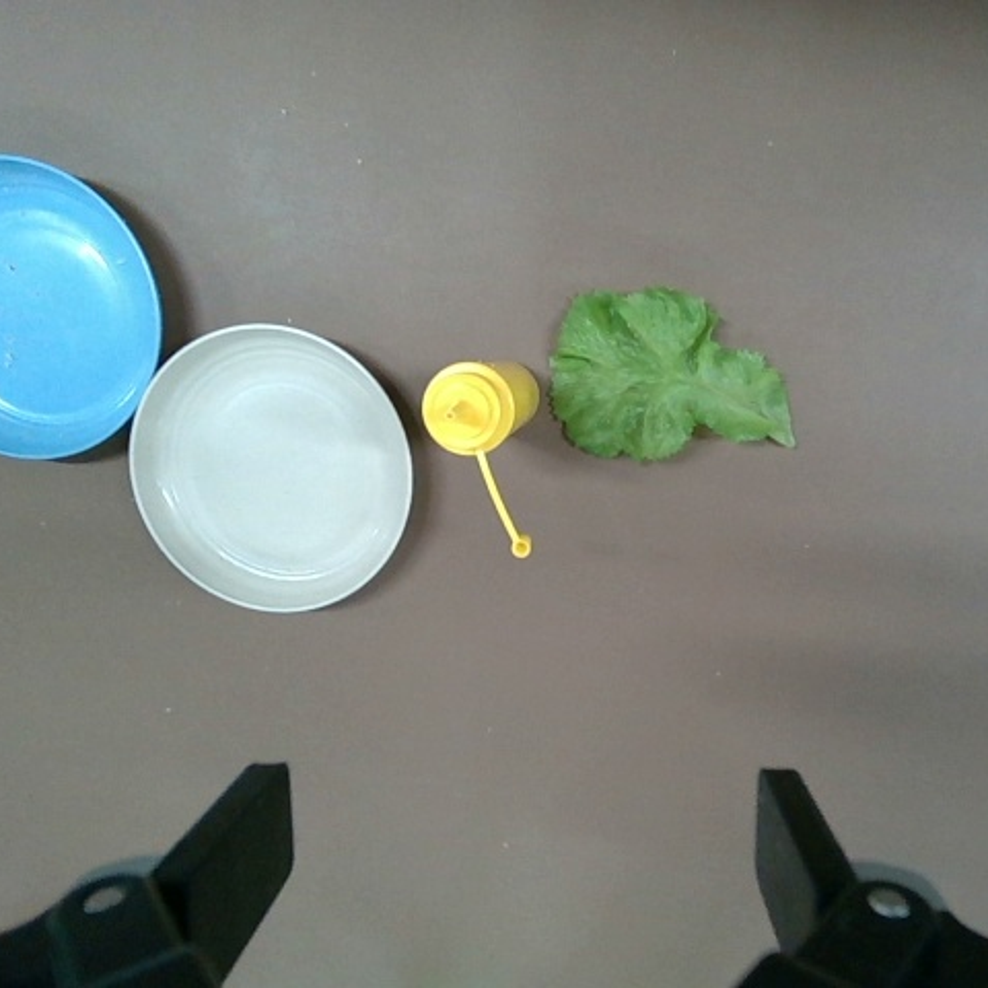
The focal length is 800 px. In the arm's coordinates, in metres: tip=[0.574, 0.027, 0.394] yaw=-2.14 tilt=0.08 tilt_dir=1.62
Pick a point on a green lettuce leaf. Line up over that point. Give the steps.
Green lettuce leaf: pixel (659, 373)
Where the gripper would land: (600, 491)
Gap right in the image ≈ 0.039 m
Gap up in the image ≈ 0.080 m
Image right, in the arm's axes = (cos(yaw), sin(yaw)) = (cos(-2.14), sin(-2.14)) = (-0.539, -0.842)
Image up, in the arm's axes = (-sin(yaw), cos(yaw)) = (0.842, -0.539)
Move = gap right · image right + gap up · image up = 0.039 · (-0.539, -0.842) + 0.080 · (0.842, -0.539) = (0.046, -0.076) m
Goal = tip + move = (0.574, 0.027) + (0.046, -0.076) = (0.620, -0.049) m
Length of the move = √(0.046² + (-0.076)²) = 0.089 m
Lined up before the move (within 0.02 m)? 0.089 ≥ 0.02, so no
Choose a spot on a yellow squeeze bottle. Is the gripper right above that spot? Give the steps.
Yellow squeeze bottle: pixel (476, 408)
Where the gripper would land: (600, 491)
Gap right in the image ≈ -0.055 m
Gap up in the image ≈ 0.066 m
Image right, in the arm's axes = (cos(yaw), sin(yaw)) = (cos(-2.14), sin(-2.14)) = (-0.539, -0.842)
Image up, in the arm's axes = (-sin(yaw), cos(yaw)) = (0.842, -0.539)
Move = gap right · image right + gap up · image up = -0.055 · (-0.539, -0.842) + 0.066 · (0.842, -0.539) = (0.085, 0.011) m
Goal = tip + move = (0.574, 0.027) + (0.085, 0.011) = (0.659, 0.038) m
Length of the move = √(0.085² + 0.011²) = 0.086 m
Lined up (within 0.02 m)? 0.086 ≥ 0.02, so no
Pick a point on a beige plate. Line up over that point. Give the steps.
Beige plate: pixel (274, 468)
Where the gripper would land: (600, 491)
Gap right in the image ≈ -0.227 m
Gap up in the image ≈ 0.019 m
Image right, in the arm's axes = (cos(yaw), sin(yaw)) = (cos(-2.14), sin(-2.14)) = (-0.539, -0.842)
Image up, in the arm's axes = (-sin(yaw), cos(yaw)) = (0.842, -0.539)
Move = gap right · image right + gap up · image up = -0.227 · (-0.539, -0.842) + 0.019 · (0.842, -0.539) = (0.138, 0.181) m
Goal = tip + move = (0.574, 0.027) + (0.138, 0.181) = (0.712, 0.208) m
Length of the move = √(0.138² + 0.181²) = 0.228 m
Lined up before the move (within 0.02 m)? 0.228 ≥ 0.02, so no
